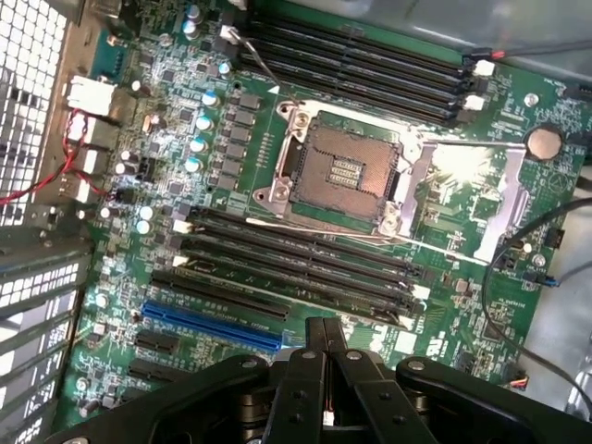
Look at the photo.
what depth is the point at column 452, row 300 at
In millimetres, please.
232 millimetres
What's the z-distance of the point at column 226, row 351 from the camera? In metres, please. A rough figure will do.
0.24 metres
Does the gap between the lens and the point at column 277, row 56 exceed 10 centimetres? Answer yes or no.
yes
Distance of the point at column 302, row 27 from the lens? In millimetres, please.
221 millimetres
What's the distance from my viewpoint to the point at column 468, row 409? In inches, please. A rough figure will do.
3 inches
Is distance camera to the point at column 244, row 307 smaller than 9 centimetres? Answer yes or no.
no
